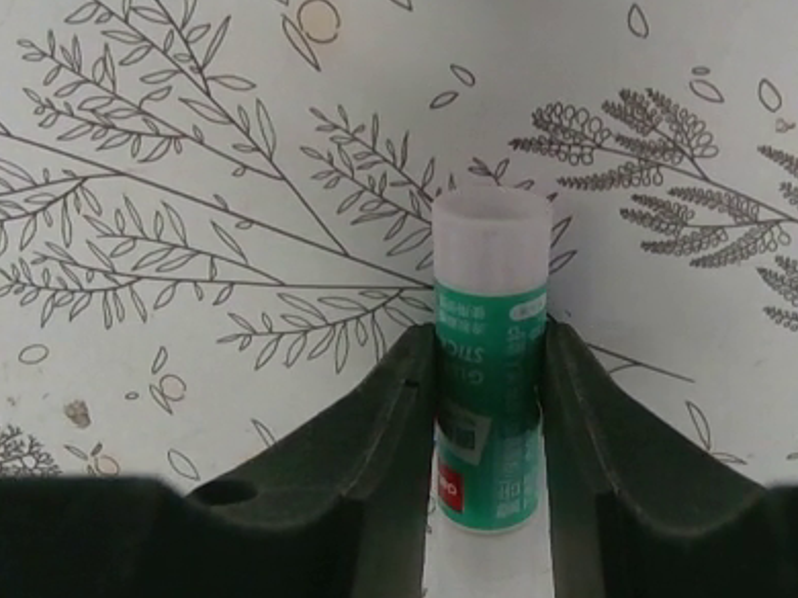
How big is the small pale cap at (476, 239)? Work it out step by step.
True size ≈ 1.9 cm
Edges: (434, 239), (549, 239)
Size in pixels = 549 - 434 = 115 px
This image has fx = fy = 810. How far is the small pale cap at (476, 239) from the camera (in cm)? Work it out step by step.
Depth = focal length · true size / size in pixels = 810 · 1.9 / 115 = 13.4 cm
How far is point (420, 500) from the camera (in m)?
0.120
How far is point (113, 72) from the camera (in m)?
0.142
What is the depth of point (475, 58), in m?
0.134
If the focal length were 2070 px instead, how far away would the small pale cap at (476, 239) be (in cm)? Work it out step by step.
Depth = focal length · true size / size in pixels = 2070 · 1.9 / 115 = 34.2 cm
